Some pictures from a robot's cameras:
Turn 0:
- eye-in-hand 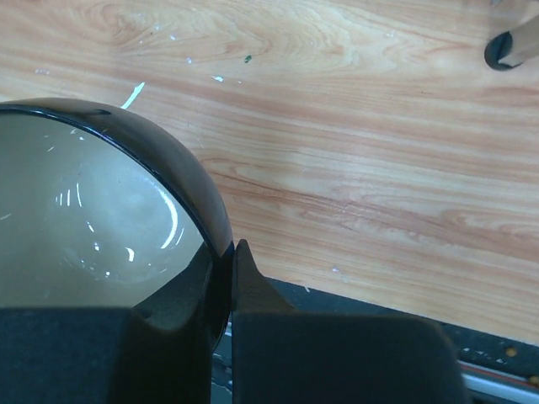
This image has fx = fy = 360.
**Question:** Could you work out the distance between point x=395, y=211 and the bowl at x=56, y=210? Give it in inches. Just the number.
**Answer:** 8

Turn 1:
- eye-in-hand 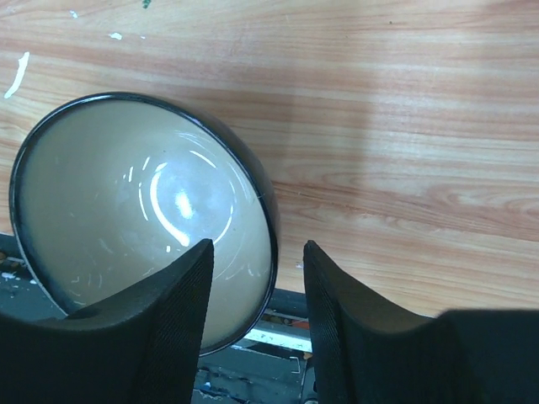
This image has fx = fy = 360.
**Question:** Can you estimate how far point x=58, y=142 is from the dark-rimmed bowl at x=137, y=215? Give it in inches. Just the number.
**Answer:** 2

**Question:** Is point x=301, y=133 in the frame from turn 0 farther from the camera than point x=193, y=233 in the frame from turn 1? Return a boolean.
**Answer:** True

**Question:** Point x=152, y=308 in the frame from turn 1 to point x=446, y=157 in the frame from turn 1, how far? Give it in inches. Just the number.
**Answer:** 6

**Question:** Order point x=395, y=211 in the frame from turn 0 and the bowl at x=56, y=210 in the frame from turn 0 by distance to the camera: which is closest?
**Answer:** bowl at x=56, y=210 in the frame from turn 0

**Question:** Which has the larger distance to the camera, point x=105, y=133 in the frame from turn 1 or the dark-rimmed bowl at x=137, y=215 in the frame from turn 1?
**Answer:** dark-rimmed bowl at x=137, y=215 in the frame from turn 1

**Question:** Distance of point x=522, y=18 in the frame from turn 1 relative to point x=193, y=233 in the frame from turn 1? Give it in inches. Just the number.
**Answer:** 7

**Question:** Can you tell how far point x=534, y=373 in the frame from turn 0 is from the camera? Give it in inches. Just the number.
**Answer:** 11

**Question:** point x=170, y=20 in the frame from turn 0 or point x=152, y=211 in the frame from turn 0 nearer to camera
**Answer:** point x=152, y=211 in the frame from turn 0

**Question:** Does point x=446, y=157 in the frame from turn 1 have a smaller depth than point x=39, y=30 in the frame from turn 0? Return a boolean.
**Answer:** True

